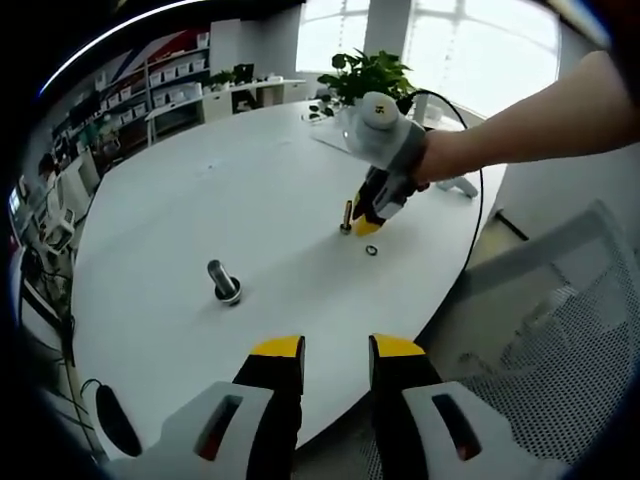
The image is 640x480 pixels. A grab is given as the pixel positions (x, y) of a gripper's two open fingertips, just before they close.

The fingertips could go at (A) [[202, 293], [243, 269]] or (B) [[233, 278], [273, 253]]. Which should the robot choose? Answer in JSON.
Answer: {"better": "A", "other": "finger_hits_object"}

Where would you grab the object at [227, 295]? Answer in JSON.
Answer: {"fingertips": [[210, 293], [236, 270]]}

